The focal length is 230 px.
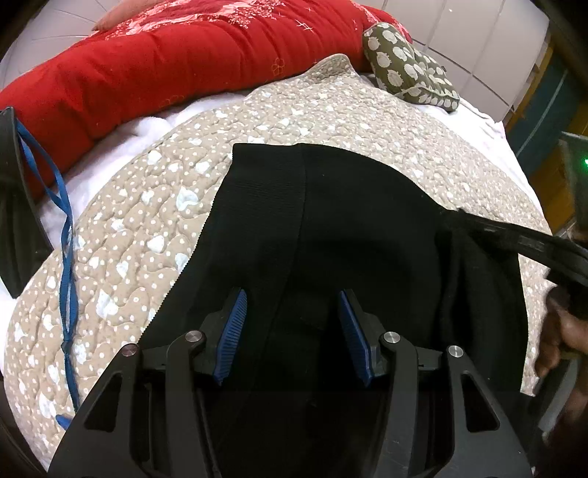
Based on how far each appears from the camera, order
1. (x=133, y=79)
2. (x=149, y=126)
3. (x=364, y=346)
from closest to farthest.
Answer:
(x=364, y=346), (x=133, y=79), (x=149, y=126)

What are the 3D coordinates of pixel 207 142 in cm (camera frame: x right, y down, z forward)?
(-7.4, -8.6, 17.7)

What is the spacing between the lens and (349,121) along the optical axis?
26.8 centimetres

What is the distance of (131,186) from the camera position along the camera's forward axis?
0.469ft

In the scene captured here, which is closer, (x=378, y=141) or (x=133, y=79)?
(x=133, y=79)

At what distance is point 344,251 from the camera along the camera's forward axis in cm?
14.1

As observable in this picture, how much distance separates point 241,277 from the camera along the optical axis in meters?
0.12

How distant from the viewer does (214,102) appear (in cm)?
23.3

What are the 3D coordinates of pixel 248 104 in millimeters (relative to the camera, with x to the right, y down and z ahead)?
(-53, -167, 240)

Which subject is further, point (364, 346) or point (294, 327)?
point (294, 327)

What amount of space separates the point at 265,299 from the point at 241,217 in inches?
2.10

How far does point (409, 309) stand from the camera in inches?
5.16

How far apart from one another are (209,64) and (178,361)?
0.940 feet

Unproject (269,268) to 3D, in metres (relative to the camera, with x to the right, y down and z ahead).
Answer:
(-0.012, 0.016, 0.130)

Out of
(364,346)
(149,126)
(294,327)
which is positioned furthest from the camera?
(149,126)

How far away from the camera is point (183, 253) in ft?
0.43

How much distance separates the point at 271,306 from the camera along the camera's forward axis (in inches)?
4.74

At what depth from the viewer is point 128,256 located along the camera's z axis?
122mm

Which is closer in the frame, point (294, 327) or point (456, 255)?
point (294, 327)

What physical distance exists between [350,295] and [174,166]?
15.7 cm

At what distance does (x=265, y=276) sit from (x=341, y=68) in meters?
0.46

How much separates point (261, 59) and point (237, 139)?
0.545 feet

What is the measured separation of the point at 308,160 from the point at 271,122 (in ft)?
0.31
